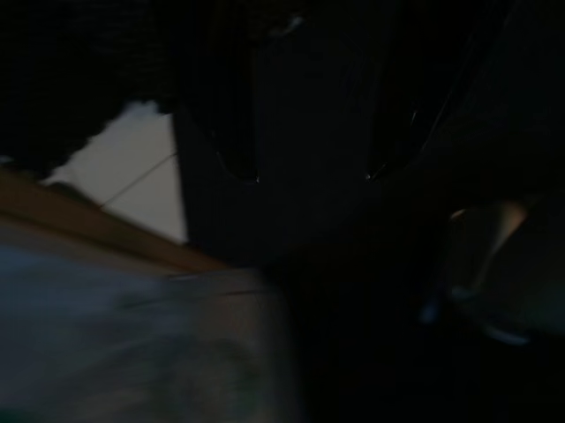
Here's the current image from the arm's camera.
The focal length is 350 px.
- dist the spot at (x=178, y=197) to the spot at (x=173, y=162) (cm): 8.7
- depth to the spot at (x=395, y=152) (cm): 9.0
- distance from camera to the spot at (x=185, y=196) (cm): 76.3
